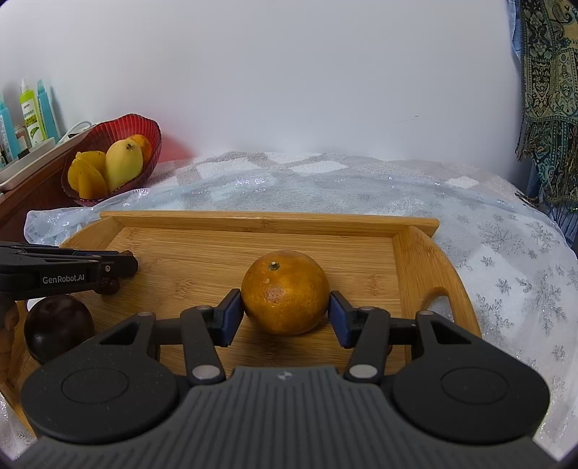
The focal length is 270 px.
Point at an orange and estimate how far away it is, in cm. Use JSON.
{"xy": [285, 292], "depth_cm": 12.4}
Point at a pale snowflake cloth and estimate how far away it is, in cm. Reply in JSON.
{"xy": [506, 252], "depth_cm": 21.1}
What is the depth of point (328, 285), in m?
0.14
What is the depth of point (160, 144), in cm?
43.8
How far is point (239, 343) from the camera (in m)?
0.16
